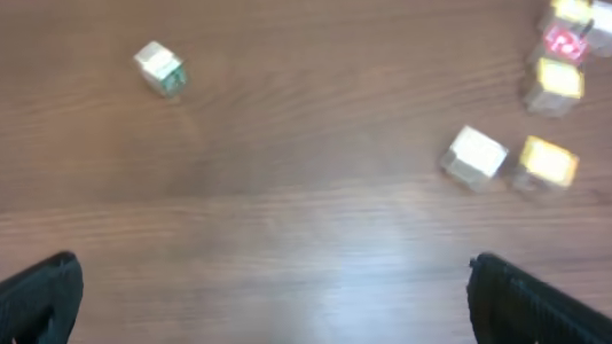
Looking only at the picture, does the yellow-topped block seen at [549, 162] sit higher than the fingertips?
yes

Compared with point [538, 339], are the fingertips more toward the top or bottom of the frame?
top

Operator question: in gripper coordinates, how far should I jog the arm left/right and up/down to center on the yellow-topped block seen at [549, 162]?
right by 0.216m, down by 0.068m

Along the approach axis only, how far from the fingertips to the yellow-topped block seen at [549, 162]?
0.178m

